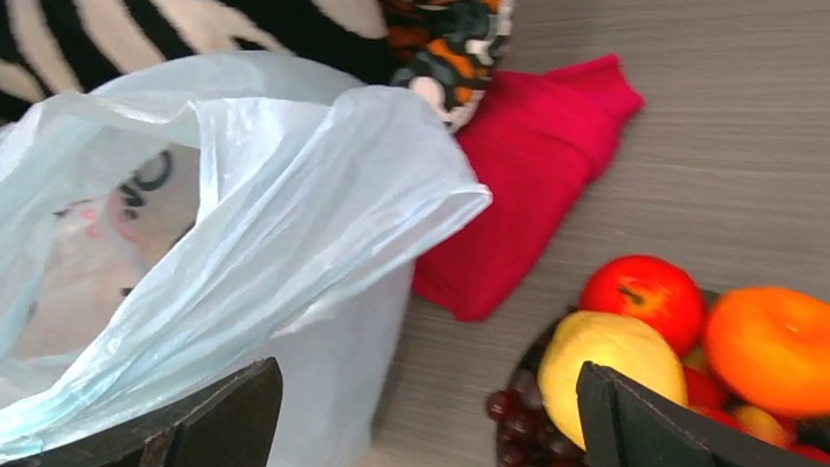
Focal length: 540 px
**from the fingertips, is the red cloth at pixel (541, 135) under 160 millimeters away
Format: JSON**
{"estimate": false}

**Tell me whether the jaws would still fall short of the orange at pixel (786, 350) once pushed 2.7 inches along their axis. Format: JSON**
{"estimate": true}

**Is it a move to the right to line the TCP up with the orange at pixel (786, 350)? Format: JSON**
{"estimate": true}

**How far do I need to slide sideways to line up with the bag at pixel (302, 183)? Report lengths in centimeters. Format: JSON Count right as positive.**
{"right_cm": -4.0}

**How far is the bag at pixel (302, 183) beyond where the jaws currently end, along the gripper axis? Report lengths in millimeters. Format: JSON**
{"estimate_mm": 56}

